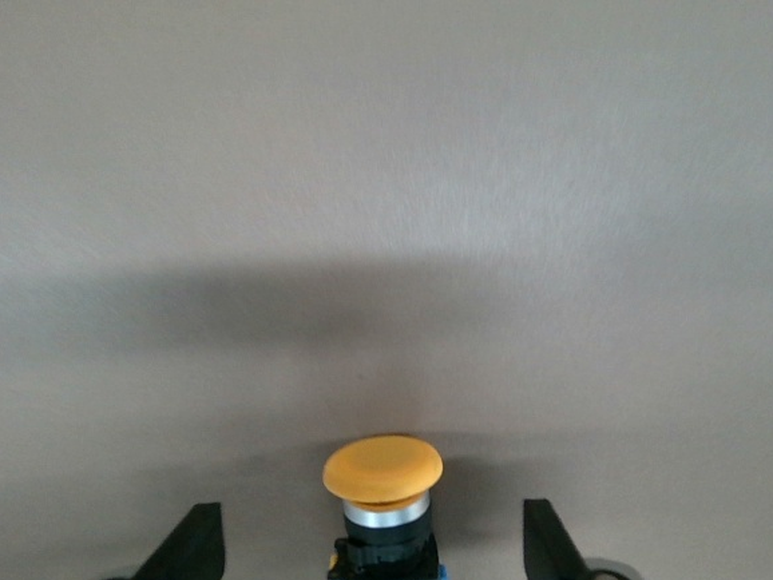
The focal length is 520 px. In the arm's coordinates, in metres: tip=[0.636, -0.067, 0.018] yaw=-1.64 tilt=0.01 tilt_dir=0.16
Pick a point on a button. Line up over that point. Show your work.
Button: pixel (381, 472)
Where the gripper would land: (372, 511)
Offset right in the image ≈ 0.002 m
Offset up in the image ≈ 0.011 m
Image right, in the arm's axes = (cos(yaw), sin(yaw)) = (cos(-1.64), sin(-1.64)) = (-0.069, -0.998)
Image up, in the arm's axes = (-sin(yaw), cos(yaw)) = (0.998, -0.069)
Move = offset right * image right + offset up * image up = 0.002 * (-0.069, -0.998) + 0.011 * (0.998, -0.069) = (0.011, -0.003) m
Goal = tip + move = (0.636, -0.067) + (0.011, -0.003) = (0.647, -0.070) m
Distance to move = sqrt(0.011^2 + (-0.003)^2) = 0.011 m
Lined up before the move (within 0.02 m)? 0.011 < 0.02, so yes
